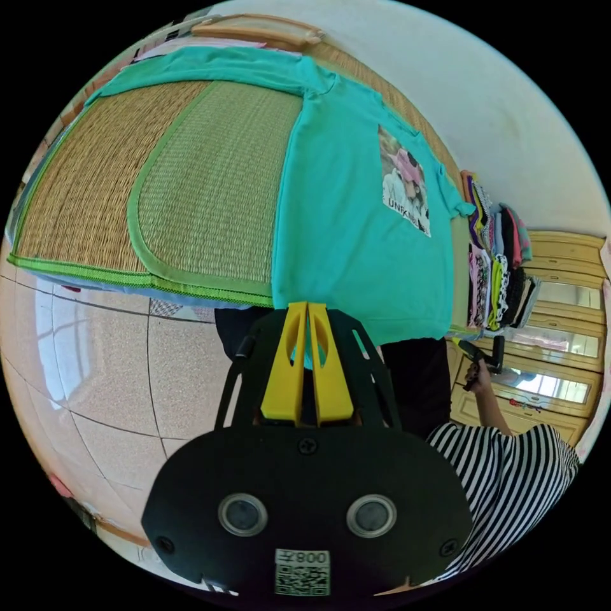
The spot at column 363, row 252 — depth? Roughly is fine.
About 30 cm.

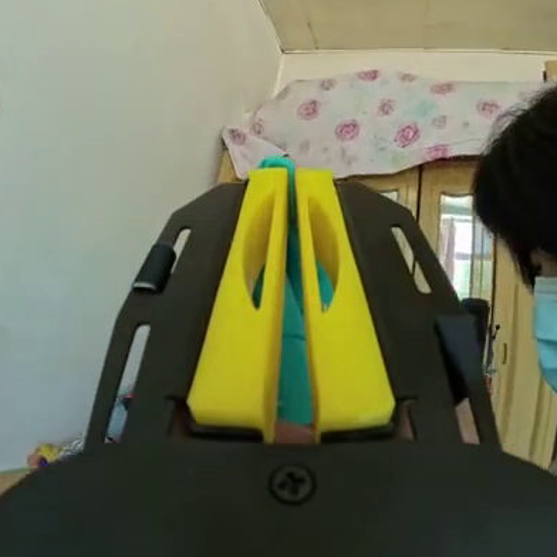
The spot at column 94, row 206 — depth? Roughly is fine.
About 151 cm.

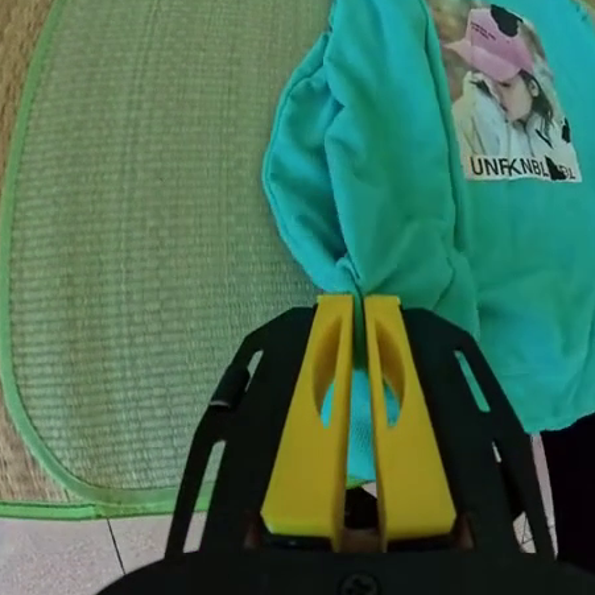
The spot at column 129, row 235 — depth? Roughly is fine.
About 29 cm.

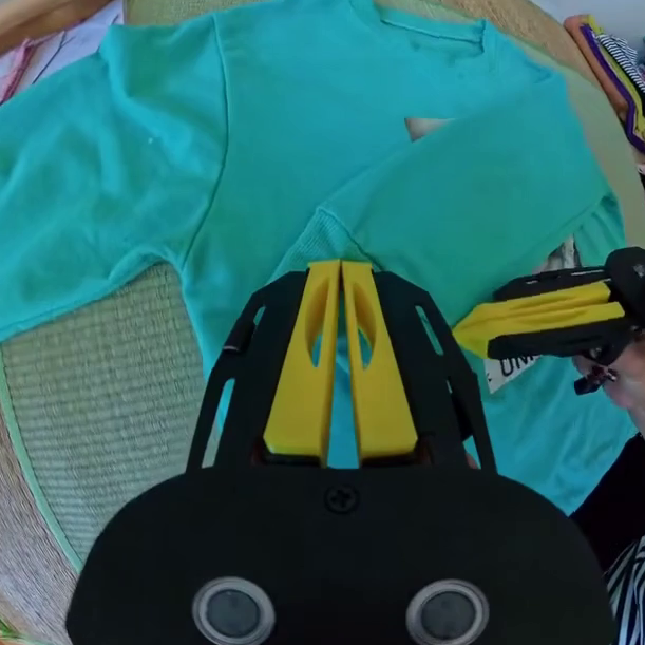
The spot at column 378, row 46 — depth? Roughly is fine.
About 25 cm.

